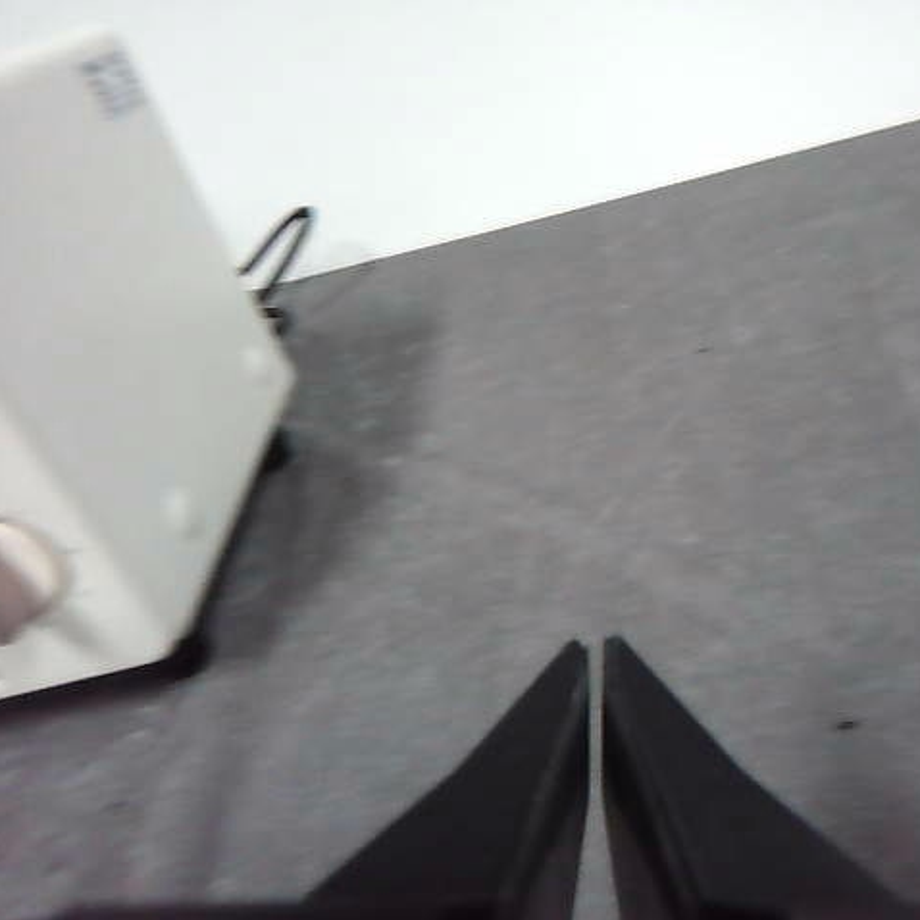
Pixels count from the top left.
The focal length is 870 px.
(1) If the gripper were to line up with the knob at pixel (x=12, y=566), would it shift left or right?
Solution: Left.
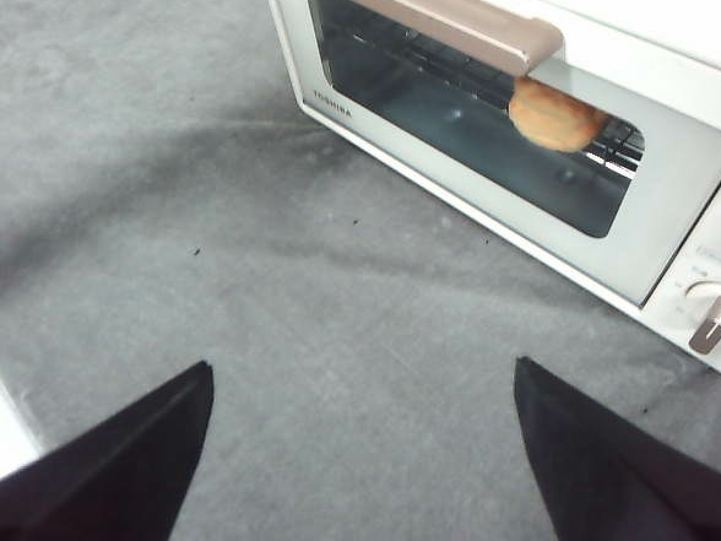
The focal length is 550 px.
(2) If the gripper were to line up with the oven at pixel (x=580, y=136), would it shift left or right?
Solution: Right.
